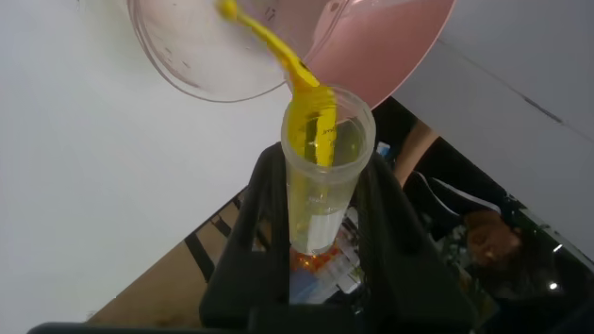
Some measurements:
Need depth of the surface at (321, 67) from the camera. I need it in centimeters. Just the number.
27.8

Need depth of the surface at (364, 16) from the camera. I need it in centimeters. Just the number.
26.8

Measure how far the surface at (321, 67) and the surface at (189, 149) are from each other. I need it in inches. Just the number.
5.6

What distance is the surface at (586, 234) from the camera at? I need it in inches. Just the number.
18.9

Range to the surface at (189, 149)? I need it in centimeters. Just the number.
28.4

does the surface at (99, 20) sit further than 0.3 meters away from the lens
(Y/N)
N

